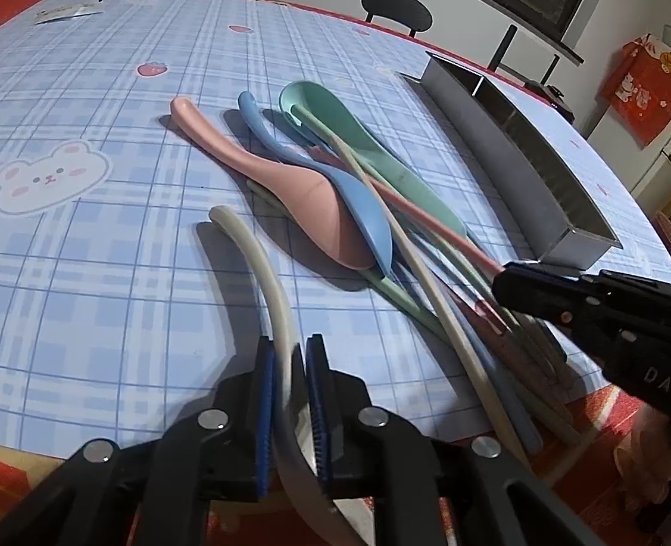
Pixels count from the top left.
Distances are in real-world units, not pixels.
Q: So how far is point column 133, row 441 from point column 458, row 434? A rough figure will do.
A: Somewhere around 12 cm.
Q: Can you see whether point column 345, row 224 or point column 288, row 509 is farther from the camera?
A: That's point column 345, row 224.
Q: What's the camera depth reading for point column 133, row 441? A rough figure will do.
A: Somewhere near 9 cm.
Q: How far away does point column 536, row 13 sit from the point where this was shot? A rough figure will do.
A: About 127 cm from the camera.
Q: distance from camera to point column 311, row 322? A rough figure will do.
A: Looks like 15 cm.
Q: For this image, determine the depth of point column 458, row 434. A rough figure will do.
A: Point column 458, row 434 sits about 14 cm away.
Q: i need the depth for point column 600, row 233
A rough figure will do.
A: 26 cm.
